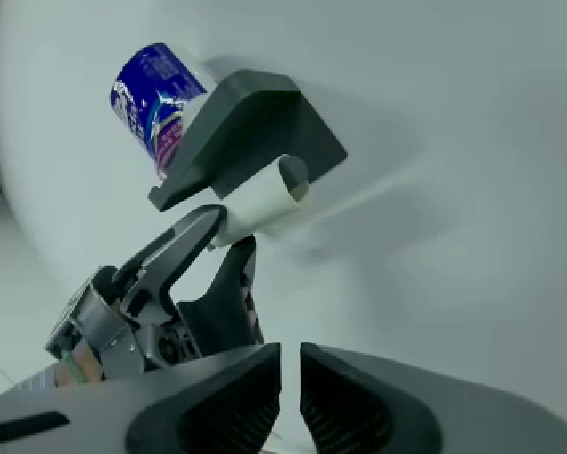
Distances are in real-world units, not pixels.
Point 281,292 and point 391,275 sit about 16 cm from each other.
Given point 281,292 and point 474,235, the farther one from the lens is point 281,292.
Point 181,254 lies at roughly 17 cm from the camera.
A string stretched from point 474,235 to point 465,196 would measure 4 cm.
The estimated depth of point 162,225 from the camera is 41 cm.
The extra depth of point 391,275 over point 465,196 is 7 cm.
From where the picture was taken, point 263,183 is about 17 cm away.
